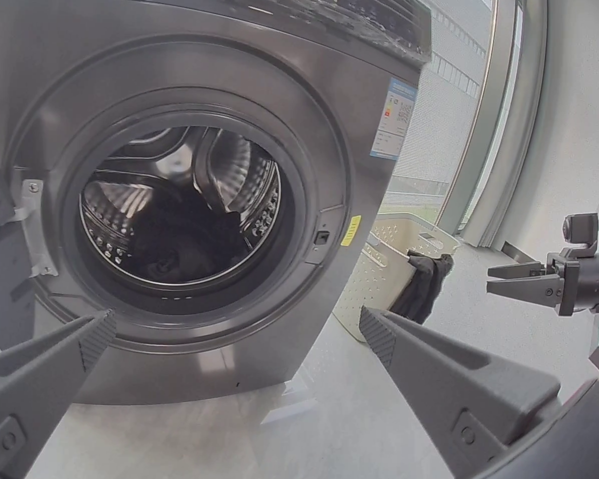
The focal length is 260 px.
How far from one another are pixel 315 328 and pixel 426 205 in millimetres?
1595

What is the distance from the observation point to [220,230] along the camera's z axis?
21.42 inches

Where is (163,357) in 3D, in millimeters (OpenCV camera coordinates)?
(-217, 212, 395)

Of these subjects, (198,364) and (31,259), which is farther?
(198,364)

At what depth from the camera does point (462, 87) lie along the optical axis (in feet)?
4.58

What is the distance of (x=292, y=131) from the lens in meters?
0.29

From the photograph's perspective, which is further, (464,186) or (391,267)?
(464,186)

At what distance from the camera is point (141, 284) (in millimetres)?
375

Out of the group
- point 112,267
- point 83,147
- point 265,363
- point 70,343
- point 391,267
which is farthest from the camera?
point 391,267

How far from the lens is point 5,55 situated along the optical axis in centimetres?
9.0

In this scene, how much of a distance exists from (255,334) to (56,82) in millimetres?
467

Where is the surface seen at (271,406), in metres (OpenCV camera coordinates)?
(-0.048, 0.417, 0.612)

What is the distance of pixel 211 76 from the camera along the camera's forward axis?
8.17 inches

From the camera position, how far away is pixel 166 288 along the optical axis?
406 mm

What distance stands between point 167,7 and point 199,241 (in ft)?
1.41

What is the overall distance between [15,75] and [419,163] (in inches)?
69.33

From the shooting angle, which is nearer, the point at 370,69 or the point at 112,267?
the point at 370,69

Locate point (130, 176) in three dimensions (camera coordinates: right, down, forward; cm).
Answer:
(-35.8, -12.5, 46.4)

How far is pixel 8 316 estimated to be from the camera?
159 millimetres

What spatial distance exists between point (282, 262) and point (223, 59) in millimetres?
288

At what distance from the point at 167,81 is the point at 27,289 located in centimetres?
27.2

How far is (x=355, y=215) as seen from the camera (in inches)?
16.04

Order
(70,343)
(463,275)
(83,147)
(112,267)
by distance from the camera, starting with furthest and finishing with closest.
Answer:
(463,275)
(112,267)
(83,147)
(70,343)
